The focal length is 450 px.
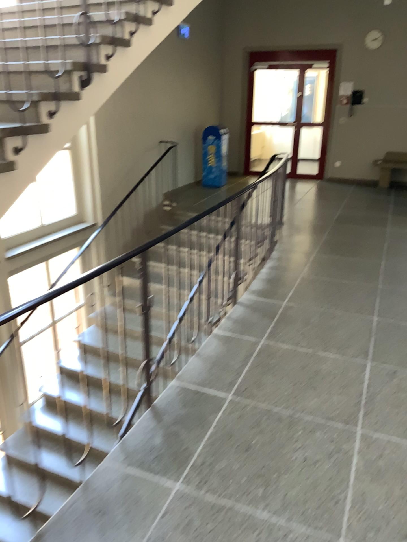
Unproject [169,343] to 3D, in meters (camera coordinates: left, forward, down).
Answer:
(0.19, 2.59, 0.45)

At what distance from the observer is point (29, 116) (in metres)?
2.49

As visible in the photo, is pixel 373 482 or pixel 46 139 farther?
pixel 46 139

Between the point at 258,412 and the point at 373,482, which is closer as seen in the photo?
the point at 373,482

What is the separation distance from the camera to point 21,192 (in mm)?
2373

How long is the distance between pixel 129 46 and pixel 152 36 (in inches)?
8.6

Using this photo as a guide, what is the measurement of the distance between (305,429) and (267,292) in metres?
1.83

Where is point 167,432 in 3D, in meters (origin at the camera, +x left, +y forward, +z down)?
(0.18, 2.31, 0.85)

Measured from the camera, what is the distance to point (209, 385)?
2.67m

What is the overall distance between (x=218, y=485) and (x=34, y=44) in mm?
2569

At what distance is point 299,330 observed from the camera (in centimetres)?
333

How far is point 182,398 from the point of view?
257cm

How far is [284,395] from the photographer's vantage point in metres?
2.58

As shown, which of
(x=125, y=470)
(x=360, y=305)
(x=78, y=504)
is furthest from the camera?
(x=360, y=305)

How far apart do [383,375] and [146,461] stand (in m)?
1.49

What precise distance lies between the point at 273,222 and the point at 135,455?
330cm

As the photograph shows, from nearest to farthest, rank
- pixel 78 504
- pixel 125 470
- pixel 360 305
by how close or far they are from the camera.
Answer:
1. pixel 78 504
2. pixel 125 470
3. pixel 360 305

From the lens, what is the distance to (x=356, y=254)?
4926 millimetres

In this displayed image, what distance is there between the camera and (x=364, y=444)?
7.25 ft

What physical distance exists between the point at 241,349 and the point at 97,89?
193 cm

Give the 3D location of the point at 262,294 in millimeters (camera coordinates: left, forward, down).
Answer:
(-529, 3988, 257)

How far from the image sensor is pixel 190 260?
283cm

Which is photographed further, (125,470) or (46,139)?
(46,139)
